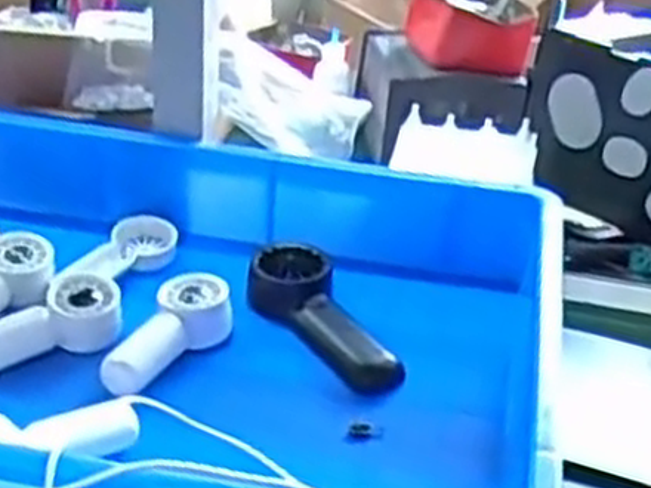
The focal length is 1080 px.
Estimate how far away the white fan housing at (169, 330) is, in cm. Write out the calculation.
Edge pixels: (99, 371), (230, 293)
Real size ≈ 10.0 cm
Size in pixels = √((230 − 99)² + (371 − 293)²) = 152 px
Distance from the camera = focal length × real size ÷ size in pixels = 1080 × 10.0 ÷ 152 = 71.1 cm
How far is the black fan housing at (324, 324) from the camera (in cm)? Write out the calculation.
Edge pixels: (254, 256), (404, 379)
Real size ≈ 13.4 cm
Size in pixels = √((404 − 254)² + (379 − 256)²) = 194 px
Distance from the camera = focal length × real size ÷ size in pixels = 1080 × 13.4 ÷ 194 = 74.6 cm
